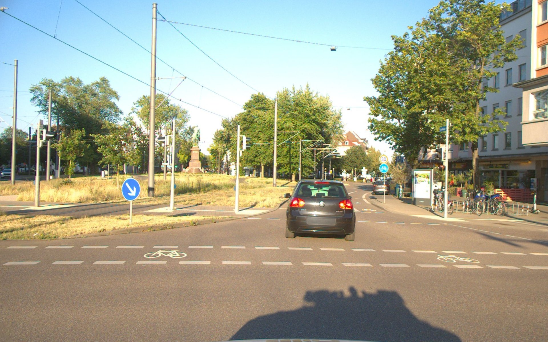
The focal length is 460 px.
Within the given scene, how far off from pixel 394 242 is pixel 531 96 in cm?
2525

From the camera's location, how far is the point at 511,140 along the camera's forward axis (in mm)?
43725

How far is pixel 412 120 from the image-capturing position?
124 feet

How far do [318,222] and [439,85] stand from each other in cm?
2093

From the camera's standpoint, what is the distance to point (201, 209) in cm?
1924

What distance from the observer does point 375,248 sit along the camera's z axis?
1011cm

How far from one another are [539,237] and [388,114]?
28175 millimetres

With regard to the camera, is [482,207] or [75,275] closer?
[75,275]

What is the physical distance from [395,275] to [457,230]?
902cm

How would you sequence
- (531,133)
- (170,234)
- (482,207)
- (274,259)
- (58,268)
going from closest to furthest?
(58,268), (274,259), (170,234), (482,207), (531,133)

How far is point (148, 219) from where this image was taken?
46.2 feet

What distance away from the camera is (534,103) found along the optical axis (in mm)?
31251

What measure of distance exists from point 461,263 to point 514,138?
39.8m

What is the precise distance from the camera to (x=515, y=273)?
774 cm

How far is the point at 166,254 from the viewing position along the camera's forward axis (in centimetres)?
857

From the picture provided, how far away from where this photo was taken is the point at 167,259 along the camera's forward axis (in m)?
8.06

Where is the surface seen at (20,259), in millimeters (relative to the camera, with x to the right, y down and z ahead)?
(-4401, 1492, 7863)

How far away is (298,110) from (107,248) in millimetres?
70486

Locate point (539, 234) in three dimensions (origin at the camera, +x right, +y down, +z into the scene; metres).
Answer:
(8.64, 2.08, 15.22)

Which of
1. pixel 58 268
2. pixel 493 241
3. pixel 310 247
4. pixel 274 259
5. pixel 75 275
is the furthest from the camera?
pixel 493 241

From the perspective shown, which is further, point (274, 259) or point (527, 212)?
point (527, 212)

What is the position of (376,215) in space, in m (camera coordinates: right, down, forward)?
(4.38, 2.02, 20.61)

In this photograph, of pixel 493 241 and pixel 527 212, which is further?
pixel 527 212
